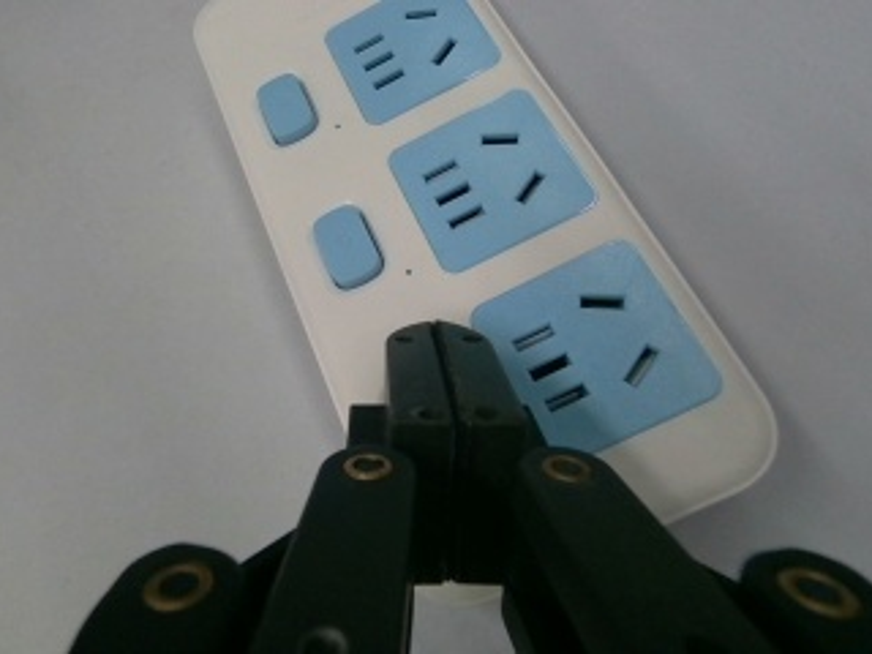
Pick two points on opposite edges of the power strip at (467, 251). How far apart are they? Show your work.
Actual size ≈ 6.9 cm
Opposite edges: (318, 355), (598, 161)
Apparent size = √((598 − 318)² + (355 − 161)²) = 341 px
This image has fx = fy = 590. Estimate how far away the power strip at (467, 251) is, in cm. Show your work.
Depth = focal length × actual size ÷ apparent size = 590 × 6.9 ÷ 341 = 11.9 cm
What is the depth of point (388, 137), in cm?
13.4
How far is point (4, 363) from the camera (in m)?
0.179
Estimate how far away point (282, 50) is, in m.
0.151
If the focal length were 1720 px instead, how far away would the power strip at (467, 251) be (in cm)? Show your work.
Depth = focal length × actual size ÷ apparent size = 1720 × 6.9 ÷ 341 = 34.8 cm
